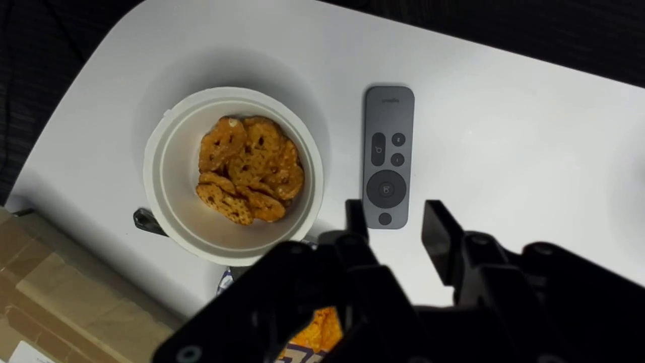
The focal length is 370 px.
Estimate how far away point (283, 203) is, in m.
0.360
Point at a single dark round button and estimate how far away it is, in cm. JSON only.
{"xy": [385, 219], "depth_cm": 37.5}
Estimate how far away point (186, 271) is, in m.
0.398
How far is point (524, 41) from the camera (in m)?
1.055
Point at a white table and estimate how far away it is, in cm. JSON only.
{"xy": [529, 152], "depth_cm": 36.3}
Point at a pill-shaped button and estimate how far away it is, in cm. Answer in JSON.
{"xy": [378, 149], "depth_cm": 36.1}
